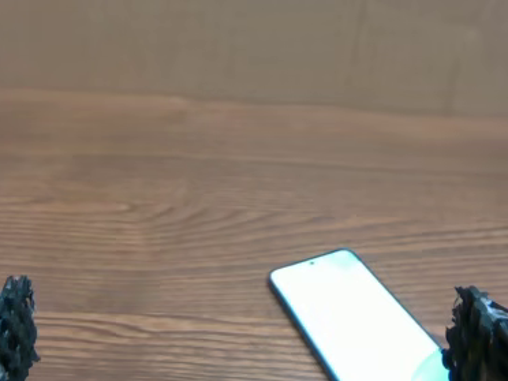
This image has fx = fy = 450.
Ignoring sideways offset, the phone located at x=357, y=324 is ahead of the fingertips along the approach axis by 14 centimetres.
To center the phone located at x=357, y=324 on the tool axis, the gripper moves 7 centimetres to the right and 15 centimetres down.
